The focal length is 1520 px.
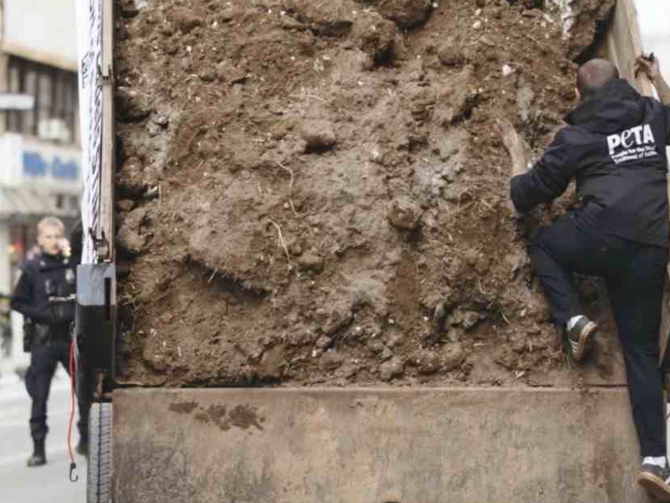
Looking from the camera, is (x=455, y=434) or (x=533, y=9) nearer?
(x=455, y=434)

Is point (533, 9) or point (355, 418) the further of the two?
point (533, 9)

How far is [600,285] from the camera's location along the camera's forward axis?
5715mm

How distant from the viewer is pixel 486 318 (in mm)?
5686

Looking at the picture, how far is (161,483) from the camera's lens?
17.7 ft

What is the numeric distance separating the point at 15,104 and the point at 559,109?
115 ft

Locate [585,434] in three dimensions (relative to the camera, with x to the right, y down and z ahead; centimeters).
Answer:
(89, 65, 541)

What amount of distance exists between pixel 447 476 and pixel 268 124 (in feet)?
5.16

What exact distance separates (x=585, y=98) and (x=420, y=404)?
1381 millimetres

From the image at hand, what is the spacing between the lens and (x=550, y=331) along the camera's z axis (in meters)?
5.62

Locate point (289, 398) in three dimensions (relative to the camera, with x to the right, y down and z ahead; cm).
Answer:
(-16, 52, 541)

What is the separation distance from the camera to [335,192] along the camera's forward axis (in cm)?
581

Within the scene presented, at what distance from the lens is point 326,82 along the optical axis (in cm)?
610

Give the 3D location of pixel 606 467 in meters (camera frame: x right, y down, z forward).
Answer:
(0.97, 0.77, 5.41)

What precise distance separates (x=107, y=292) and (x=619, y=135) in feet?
6.44

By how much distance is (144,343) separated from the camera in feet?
18.3

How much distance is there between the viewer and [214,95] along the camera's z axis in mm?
6060

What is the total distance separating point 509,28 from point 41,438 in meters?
6.90

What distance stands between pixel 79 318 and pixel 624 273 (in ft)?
6.42

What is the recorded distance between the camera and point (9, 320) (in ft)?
87.1
